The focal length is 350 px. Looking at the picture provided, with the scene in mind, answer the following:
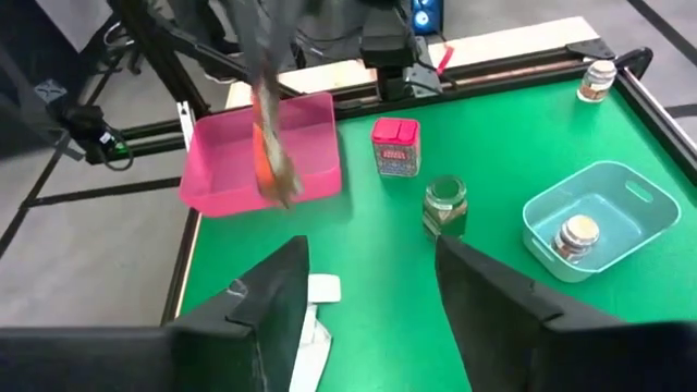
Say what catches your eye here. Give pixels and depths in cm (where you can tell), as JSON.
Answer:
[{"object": "red tin", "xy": [395, 147], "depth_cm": 51.6}, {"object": "greenish jar", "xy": [444, 207], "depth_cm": 40.2}, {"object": "clear jar", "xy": [577, 234]}, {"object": "pale blue tray", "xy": [643, 201], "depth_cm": 42.8}]

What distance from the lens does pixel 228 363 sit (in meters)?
0.046

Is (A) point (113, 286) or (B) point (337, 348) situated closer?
(B) point (337, 348)

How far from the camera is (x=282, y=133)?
65.6 centimetres

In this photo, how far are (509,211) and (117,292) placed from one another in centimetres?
161.0

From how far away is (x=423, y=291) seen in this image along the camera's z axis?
0.452m

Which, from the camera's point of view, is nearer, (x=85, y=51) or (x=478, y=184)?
(x=478, y=184)

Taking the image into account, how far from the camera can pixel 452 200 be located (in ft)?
1.305

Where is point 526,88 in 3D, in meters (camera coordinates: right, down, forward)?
(0.323, -0.188, 0.631)

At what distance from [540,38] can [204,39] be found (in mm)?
2036

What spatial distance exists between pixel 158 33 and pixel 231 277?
1.234 feet

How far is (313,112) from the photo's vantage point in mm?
636

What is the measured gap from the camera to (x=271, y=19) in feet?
0.604

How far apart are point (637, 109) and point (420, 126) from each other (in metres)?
0.335

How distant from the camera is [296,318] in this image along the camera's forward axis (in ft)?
0.282

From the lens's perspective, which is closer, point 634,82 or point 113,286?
point 634,82

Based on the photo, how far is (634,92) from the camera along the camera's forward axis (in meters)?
0.563

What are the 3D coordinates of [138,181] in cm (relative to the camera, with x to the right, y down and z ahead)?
(-111.2, -6.8, 188.9)
